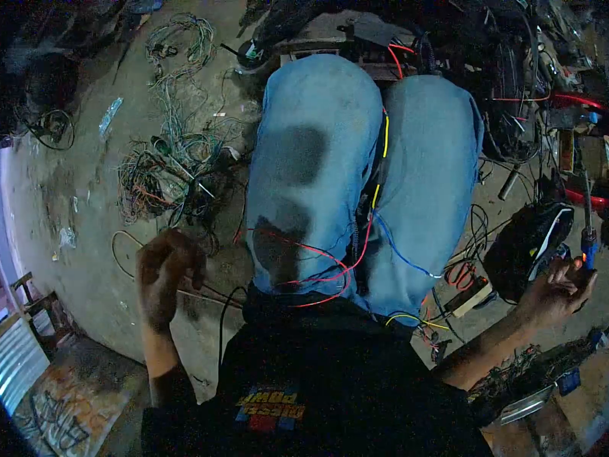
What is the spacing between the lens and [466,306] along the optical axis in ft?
1.800

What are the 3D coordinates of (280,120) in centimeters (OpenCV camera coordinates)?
(-2.2, -9.2, 18.4)

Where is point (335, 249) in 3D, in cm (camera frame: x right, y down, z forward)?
(4.2, 2.9, 31.2)

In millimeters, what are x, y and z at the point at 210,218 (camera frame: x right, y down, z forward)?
(-277, -28, 652)

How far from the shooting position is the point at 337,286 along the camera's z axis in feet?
1.125

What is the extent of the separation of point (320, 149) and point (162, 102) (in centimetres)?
69.7

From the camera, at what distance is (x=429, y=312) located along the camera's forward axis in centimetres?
63.4

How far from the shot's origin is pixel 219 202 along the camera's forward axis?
629 millimetres

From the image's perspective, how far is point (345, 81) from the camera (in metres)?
0.156

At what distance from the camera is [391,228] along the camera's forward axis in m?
0.245

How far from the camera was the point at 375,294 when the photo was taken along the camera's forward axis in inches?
12.33

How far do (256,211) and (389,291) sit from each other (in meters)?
0.205

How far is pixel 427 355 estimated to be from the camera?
666 mm

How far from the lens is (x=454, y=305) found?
2.001ft
